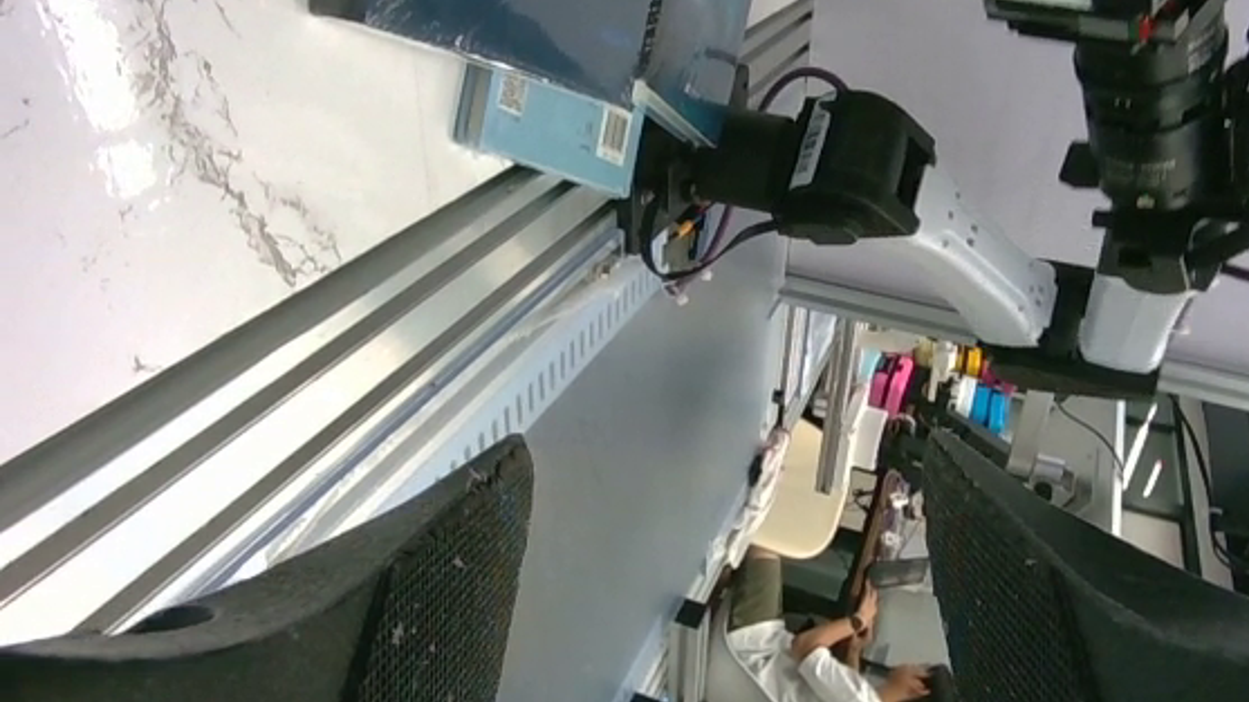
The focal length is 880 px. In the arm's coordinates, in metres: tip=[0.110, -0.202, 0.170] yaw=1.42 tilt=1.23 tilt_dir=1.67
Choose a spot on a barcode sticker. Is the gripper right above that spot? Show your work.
Barcode sticker: pixel (615, 124)
Where the gripper would land: (20, 252)
Gap right in the picture ≈ 0.268 m
Gap up in the picture ≈ -0.084 m, after correcting for the viewing angle (in raw pixels, the point is above the landing spot)
Picture right, in the arm's axes = (cos(yaw), sin(yaw)) = (cos(1.42), sin(1.42)) = (0.150, 0.989)
Picture up, in the arm's axes = (-sin(yaw), cos(yaw)) = (-0.989, 0.150)
Move = gap right · picture right + gap up · picture up = 0.268 · (0.150, 0.989) + (-0.084) · (-0.989, 0.150) = (0.123, 0.252) m
Goal = tip + move = (0.110, -0.202) + (0.123, 0.252) = (0.233, 0.050) m
Length of the move = √(0.123² + 0.252²) = 0.280 m
Lined up (within 0.02 m)? 0.280 ≥ 0.02, so no
